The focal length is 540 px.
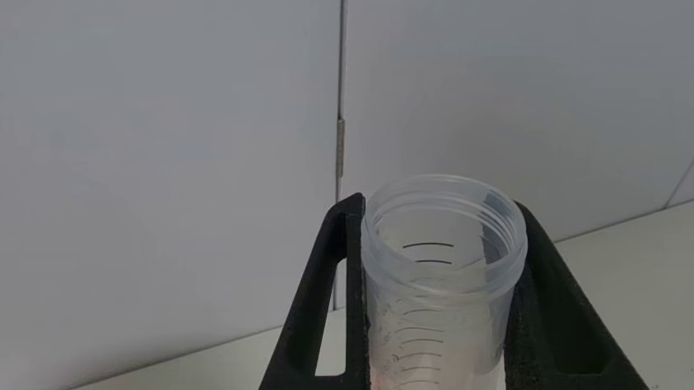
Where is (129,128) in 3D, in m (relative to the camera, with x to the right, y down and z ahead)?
(-0.111, -0.034, 0.286)

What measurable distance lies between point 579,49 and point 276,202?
23.3cm

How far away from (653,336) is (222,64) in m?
0.420

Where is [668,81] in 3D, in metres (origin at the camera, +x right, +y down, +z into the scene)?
(0.264, -0.093, 0.424)

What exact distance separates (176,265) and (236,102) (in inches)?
5.04

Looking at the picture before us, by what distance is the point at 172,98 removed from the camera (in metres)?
0.284

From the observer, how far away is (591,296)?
1.571ft

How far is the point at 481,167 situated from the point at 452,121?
6.1 centimetres

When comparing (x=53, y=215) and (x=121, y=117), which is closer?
(x=121, y=117)

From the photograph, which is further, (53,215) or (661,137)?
(661,137)

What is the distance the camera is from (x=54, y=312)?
13.80 inches

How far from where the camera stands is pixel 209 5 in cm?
26.0

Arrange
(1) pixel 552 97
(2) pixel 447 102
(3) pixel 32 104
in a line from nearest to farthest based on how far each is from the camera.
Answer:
(3) pixel 32 104 < (2) pixel 447 102 < (1) pixel 552 97

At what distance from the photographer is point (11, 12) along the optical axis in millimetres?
234

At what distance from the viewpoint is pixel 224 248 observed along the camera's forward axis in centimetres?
36.8

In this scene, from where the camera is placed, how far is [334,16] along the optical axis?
0.938 ft

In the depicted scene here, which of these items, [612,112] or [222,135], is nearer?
[222,135]

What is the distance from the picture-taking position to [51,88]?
25.9 cm

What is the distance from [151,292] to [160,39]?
18.3cm

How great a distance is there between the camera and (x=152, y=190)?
31.7cm

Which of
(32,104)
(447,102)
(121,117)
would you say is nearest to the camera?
(32,104)

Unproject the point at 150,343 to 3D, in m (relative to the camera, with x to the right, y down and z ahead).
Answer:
(-0.147, 0.112, 0.406)

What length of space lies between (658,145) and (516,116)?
7.56 inches
